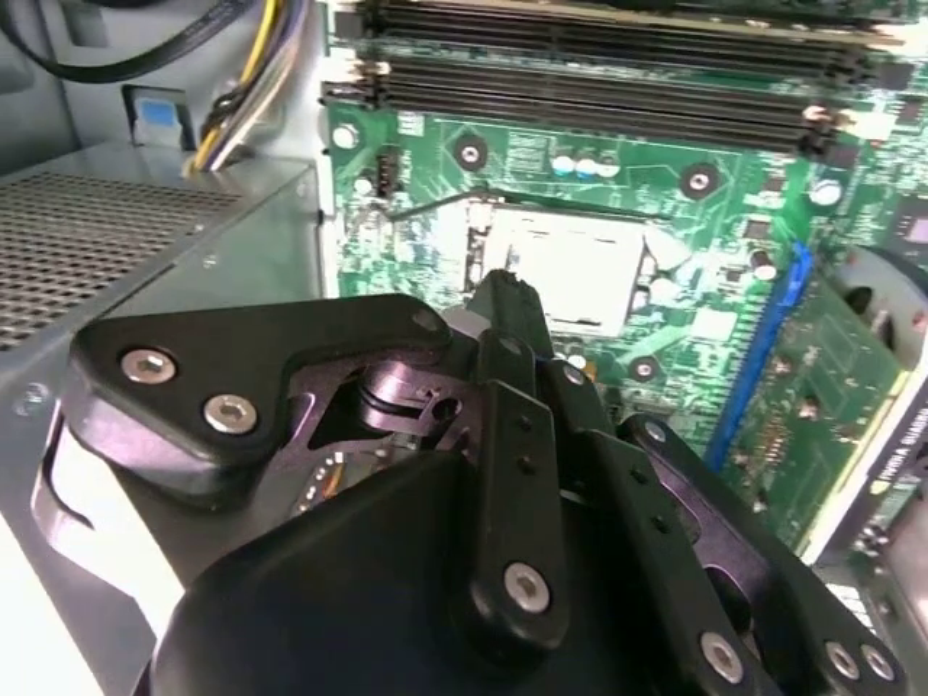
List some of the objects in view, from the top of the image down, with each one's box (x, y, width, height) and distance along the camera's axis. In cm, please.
black cable: [0, 0, 257, 84]; 16.9 cm
green motherboard: [325, 0, 603, 550]; 18.7 cm
black RAM slot: [371, 1, 466, 77]; 16.4 cm
black RAM slot: [326, 58, 495, 96]; 17.1 cm
perforated metal box: [0, 144, 316, 549]; 14.9 cm
blue expansion slot: [705, 244, 108, 227]; 18.5 cm
green expansion card: [722, 277, 183, 274]; 16.3 cm

